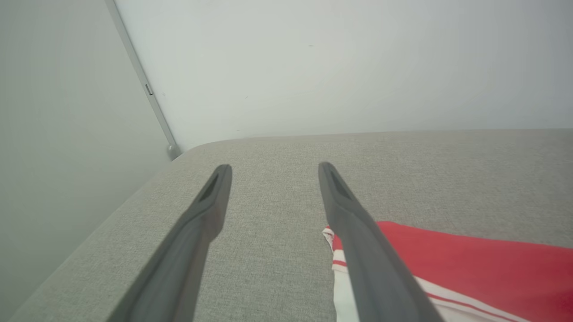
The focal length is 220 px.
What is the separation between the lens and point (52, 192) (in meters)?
0.483

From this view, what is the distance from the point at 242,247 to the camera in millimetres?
239

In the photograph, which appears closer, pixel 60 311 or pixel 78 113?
pixel 60 311

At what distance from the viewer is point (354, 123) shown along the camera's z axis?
0.644 meters

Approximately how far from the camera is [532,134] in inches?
13.69

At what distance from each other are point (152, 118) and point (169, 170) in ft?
1.411

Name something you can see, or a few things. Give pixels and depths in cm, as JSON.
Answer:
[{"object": "garment", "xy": [469, 264], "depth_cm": 18.6}]

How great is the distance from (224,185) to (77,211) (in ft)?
2.252

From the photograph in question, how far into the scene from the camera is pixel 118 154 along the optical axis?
25.46 inches

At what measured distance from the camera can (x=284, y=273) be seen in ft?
0.682

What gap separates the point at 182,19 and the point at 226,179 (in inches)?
27.48

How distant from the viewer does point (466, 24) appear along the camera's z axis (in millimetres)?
467

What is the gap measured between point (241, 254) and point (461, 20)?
0.636 meters

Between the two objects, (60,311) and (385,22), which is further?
(385,22)

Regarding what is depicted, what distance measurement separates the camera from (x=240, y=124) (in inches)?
29.46

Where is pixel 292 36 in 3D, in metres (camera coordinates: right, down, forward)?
(0.016, -0.304, 0.566)

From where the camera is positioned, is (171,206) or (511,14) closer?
(171,206)

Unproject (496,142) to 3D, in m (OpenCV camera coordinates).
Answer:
(0.338, -0.018, 0.341)
